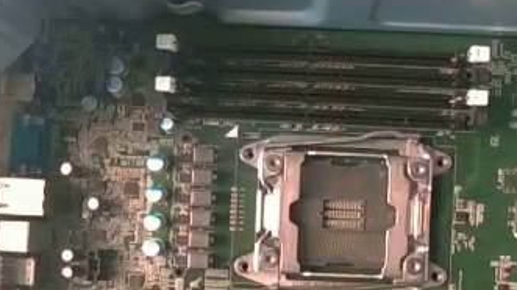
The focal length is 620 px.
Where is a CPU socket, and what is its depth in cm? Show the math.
Position in the image: (342, 201)
Edges: (256, 212), (430, 212)
Apparent size = 430 - 256 = 174 px
Real size ≈ 8.5 cm
Distance from the camera = focal length * real size / apparent size = 620 * 8.5 / 174 = 30.3 cm
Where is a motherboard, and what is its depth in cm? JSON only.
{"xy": [311, 225], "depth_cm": 30.5}
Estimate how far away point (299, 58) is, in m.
0.307
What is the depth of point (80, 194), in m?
0.313
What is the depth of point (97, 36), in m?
0.314
